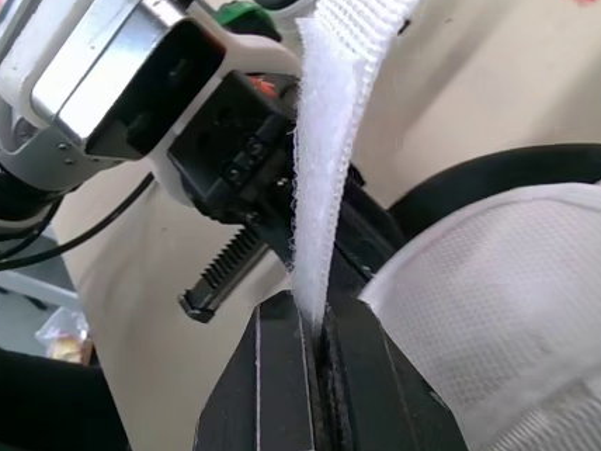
the white strap at 354,93 observed depth: 7.1 cm.
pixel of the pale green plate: Not in frame.
